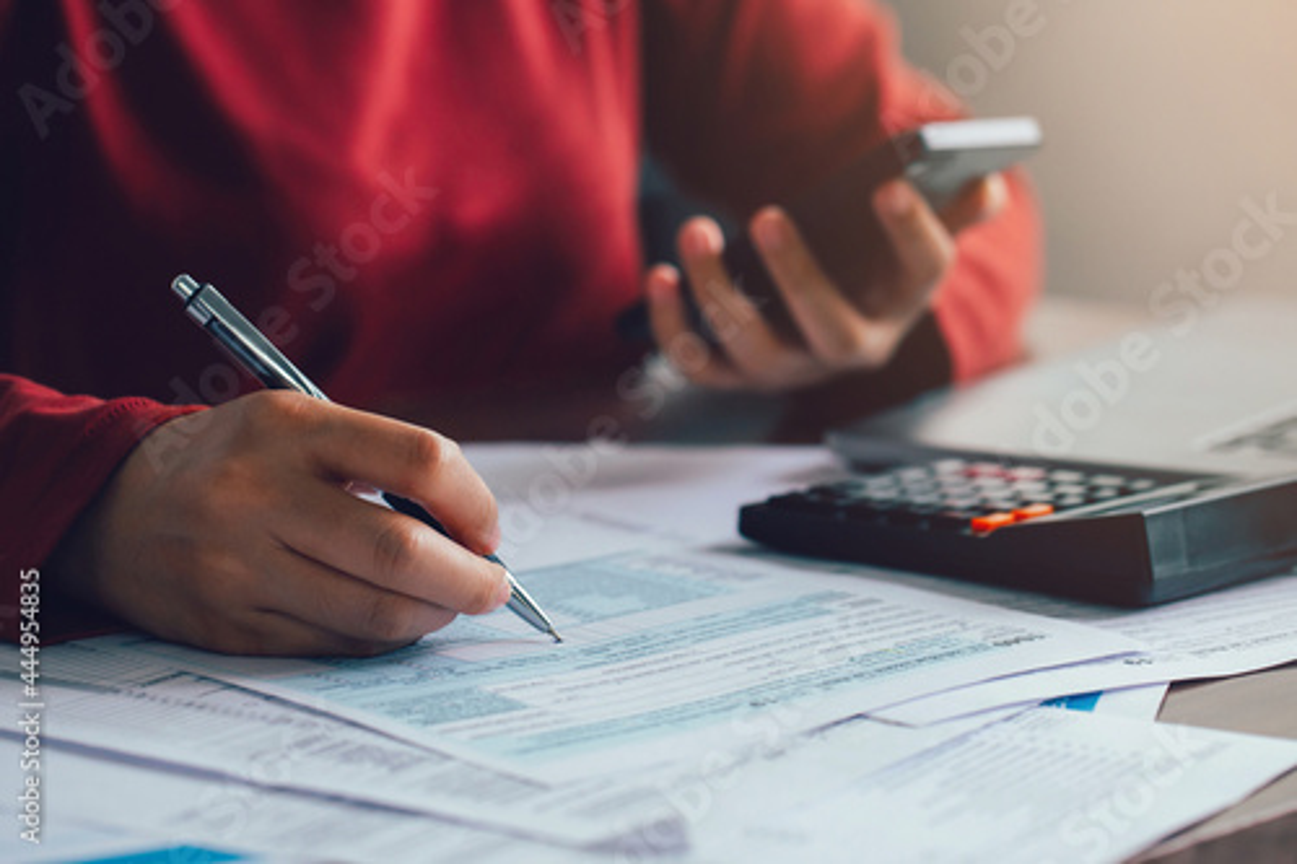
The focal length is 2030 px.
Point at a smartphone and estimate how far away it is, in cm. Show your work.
Location: (852, 211)
Edges: (634, 341), (1028, 118)
Span in the image = √((1028 - 634)² + (341 - 118)²) = 453 px
Actual span ≈ 15.4 cm
Distance from the camera = focal length · actual span / span in the image = 2030 · 15.4 / 453 = 69.0 cm
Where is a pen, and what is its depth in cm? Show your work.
Location: (297, 380)
Edges: (177, 276), (561, 639)
Span in the image = √((561 - 177)² + (639 - 276)²) = 528 px
Actual span ≈ 12.0 cm
Distance from the camera = focal length · actual span / span in the image = 2030 · 12.0 / 528 = 46.1 cm
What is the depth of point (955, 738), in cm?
39.2
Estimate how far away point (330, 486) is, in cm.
44.7
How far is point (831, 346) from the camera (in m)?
0.752
